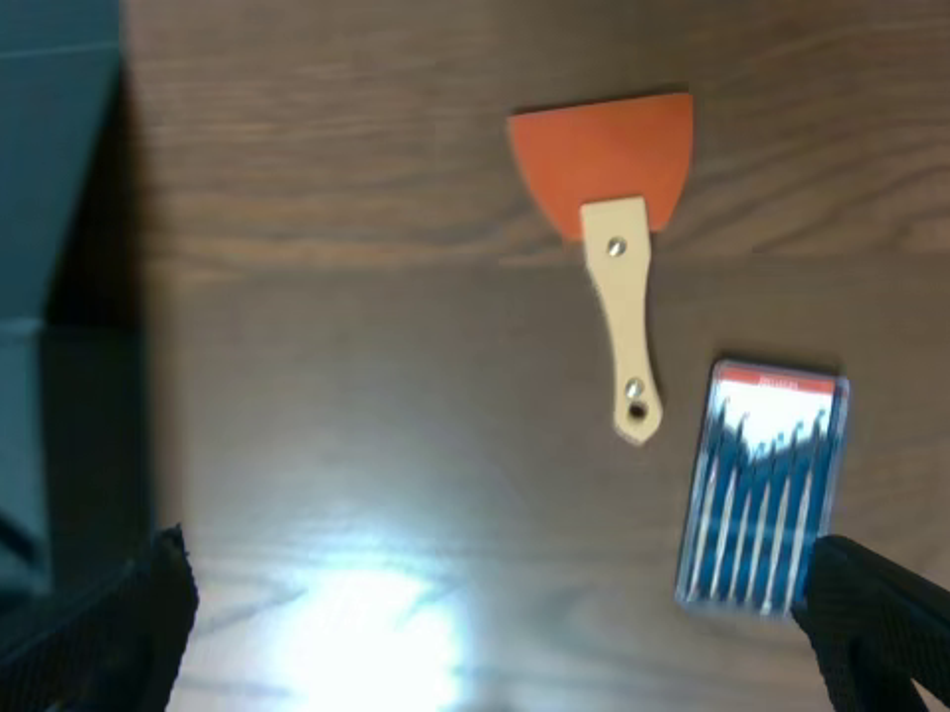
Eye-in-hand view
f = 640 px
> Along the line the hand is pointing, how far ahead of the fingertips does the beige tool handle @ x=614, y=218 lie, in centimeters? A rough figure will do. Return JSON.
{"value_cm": 26}
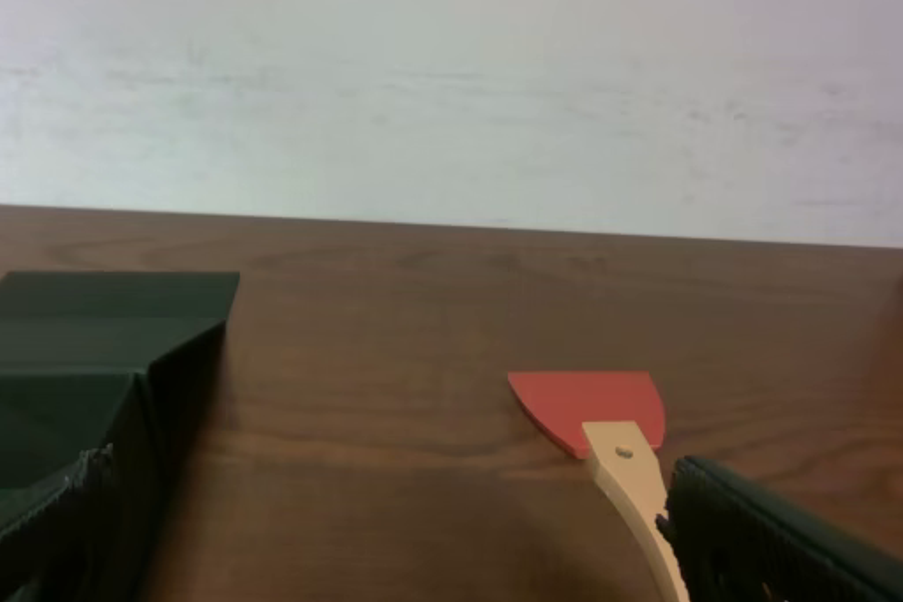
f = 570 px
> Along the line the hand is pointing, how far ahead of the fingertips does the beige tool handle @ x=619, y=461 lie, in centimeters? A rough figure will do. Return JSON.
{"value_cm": 17}
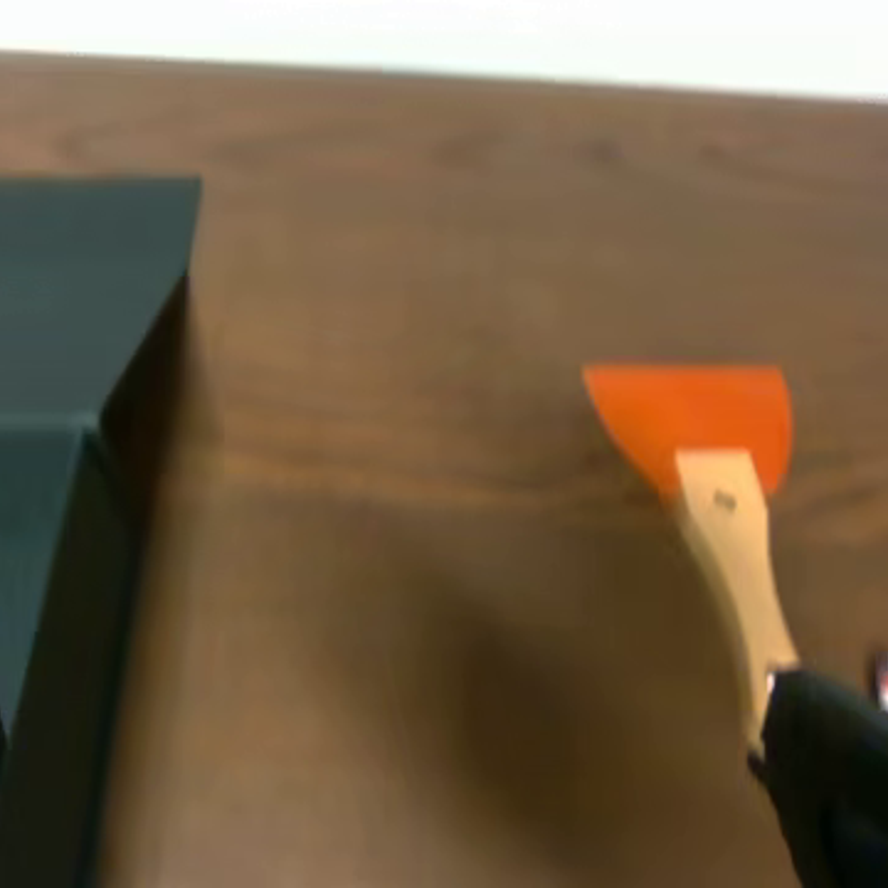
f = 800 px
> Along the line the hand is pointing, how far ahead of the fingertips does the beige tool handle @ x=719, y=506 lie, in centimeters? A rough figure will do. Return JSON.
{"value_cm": 22}
